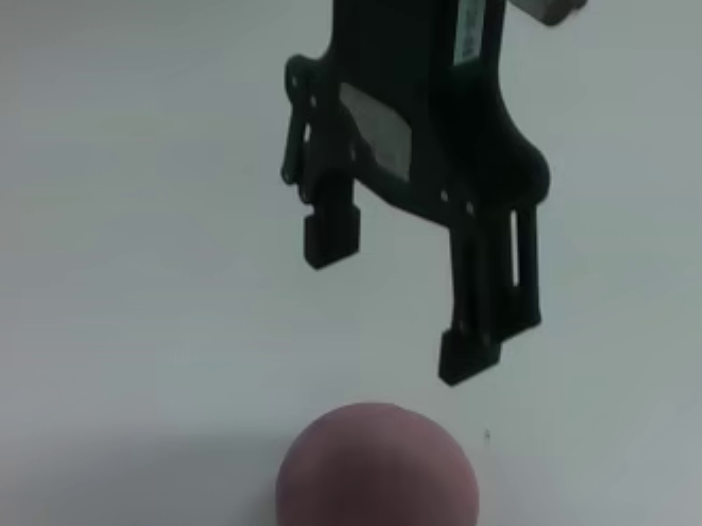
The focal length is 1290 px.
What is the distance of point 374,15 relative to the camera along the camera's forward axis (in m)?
0.354

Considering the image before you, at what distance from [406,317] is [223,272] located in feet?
0.303

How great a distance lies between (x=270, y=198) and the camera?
0.645 metres

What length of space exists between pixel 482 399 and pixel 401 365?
0.128 ft

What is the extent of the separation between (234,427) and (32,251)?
15.0 centimetres

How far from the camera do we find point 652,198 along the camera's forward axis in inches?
24.51

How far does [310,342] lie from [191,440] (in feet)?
0.230

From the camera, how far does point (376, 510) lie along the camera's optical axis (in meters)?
0.533

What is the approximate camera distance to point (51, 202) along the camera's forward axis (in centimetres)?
66.1

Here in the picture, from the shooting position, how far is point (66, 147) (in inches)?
26.83

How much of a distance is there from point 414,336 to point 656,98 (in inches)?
7.21

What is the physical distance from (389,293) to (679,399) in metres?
0.136

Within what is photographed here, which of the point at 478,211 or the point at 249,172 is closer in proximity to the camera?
the point at 478,211

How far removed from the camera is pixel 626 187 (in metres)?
0.628

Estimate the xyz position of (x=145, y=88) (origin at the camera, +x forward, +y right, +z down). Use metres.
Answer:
(0.699, -0.112, -0.095)

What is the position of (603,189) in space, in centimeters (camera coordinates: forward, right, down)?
(62.9, 12.1, -3.5)

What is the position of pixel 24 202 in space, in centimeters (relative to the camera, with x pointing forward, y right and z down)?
(66.2, -16.8, -3.1)

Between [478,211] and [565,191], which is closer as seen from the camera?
[478,211]

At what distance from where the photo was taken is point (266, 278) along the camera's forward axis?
2.027 feet

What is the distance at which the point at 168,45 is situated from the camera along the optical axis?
0.716 m

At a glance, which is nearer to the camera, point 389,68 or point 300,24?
point 389,68
